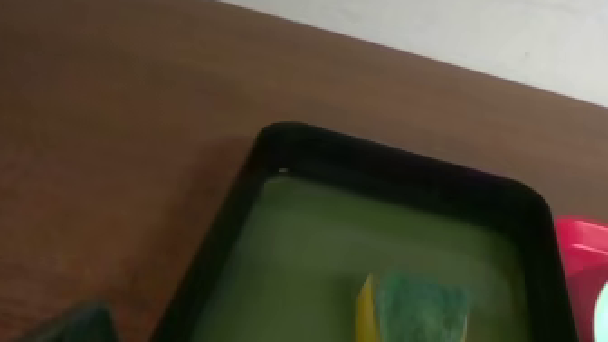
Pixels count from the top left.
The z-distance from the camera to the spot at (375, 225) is 14.8 inches.
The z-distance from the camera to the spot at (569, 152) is 20.0 inches.
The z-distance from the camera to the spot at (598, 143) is 21.1 inches.
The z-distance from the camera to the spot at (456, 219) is 15.4 inches.
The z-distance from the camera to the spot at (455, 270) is 14.0 inches.
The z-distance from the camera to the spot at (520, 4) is 22.3 inches.
